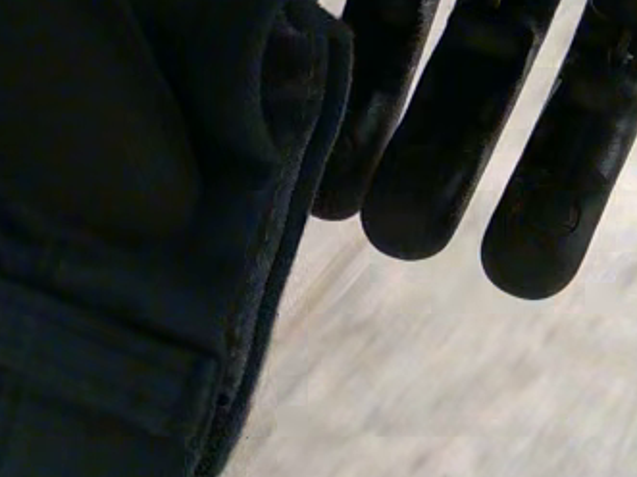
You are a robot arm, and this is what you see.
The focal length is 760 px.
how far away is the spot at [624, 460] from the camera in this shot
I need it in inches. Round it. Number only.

22

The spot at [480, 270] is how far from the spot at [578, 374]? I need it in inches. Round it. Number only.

5

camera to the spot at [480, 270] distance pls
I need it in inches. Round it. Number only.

26

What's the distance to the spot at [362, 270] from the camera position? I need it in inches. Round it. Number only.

26

